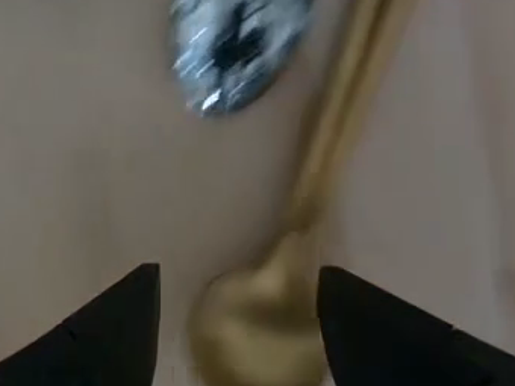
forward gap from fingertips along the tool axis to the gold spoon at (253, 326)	0.5 in
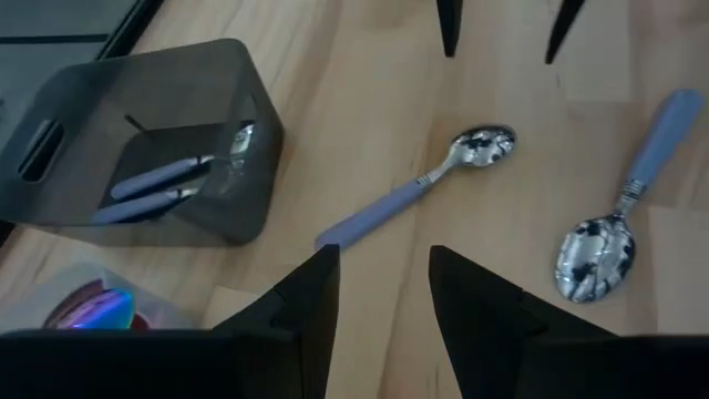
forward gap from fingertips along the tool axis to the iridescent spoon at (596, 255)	3.5 in
